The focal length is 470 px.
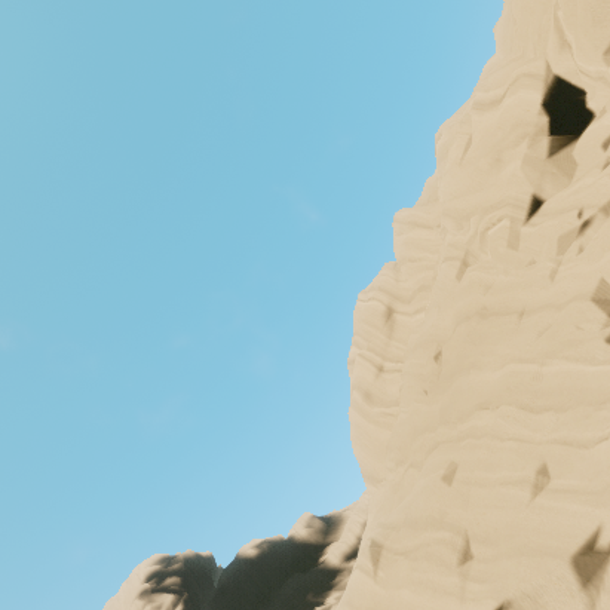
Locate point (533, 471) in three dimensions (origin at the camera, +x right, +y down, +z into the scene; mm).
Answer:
(5440, 3877, 11433)

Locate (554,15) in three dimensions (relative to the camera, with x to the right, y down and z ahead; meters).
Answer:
(8.18, -9.49, 14.67)

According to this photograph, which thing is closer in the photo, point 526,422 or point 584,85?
point 526,422

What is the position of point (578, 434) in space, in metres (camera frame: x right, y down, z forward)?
(6.41, 2.96, 11.19)

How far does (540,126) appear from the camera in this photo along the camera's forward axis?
1579 centimetres

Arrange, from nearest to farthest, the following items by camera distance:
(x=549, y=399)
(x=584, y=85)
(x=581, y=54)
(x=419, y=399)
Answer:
(x=549, y=399) < (x=581, y=54) < (x=584, y=85) < (x=419, y=399)

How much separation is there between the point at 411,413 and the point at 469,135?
11.5 meters

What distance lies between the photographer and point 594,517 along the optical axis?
378 inches

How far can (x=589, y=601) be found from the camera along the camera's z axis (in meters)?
8.93

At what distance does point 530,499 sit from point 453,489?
95.9 inches

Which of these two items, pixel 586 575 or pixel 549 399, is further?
pixel 549 399

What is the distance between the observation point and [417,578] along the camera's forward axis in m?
12.1

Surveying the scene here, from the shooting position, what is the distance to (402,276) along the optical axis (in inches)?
1037

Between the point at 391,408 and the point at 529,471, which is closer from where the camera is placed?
the point at 529,471

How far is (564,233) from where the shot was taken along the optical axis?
48.1 ft

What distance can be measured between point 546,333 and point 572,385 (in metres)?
2.26

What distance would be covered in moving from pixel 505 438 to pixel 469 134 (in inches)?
482

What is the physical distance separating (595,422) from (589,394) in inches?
34.0

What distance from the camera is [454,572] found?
37.2 feet

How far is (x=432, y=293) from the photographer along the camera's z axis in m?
23.4

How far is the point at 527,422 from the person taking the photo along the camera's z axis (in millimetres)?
12778

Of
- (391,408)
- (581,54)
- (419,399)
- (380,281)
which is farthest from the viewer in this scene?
(380,281)

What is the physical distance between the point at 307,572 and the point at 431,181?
73833 millimetres
